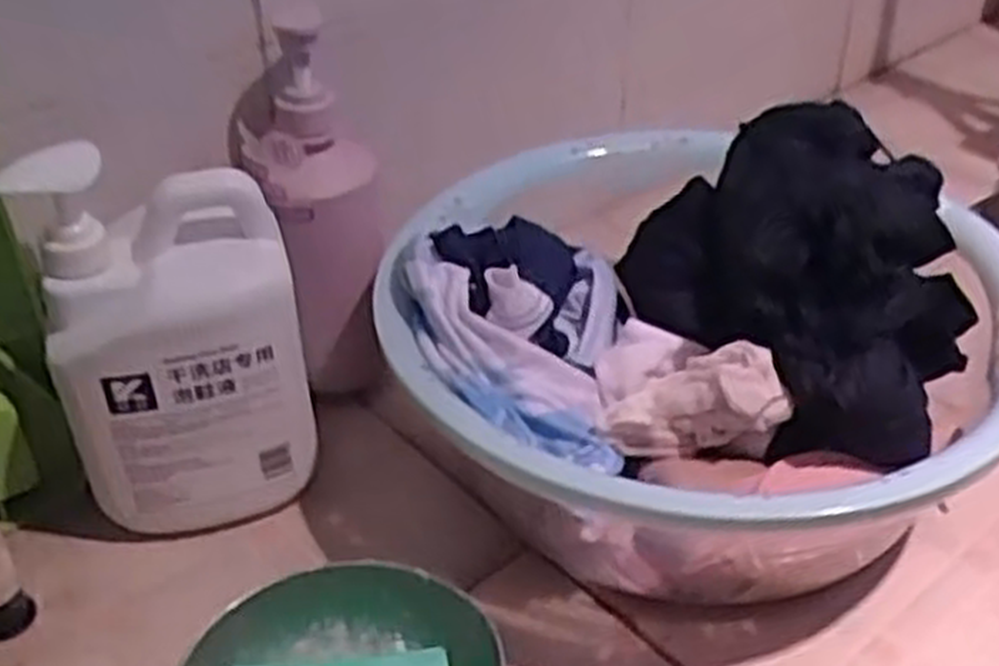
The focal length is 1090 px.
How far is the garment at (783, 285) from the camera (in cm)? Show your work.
Edge pixels: (689, 179), (929, 455)
True span ~ 22.0 cm
Span in the image = sqrt((929 - 689)**2 + (455 - 179)**2) = 366 px
Depth = focal length * true span / span in the image = 1090 * 22.0 / 366 = 65.5 cm
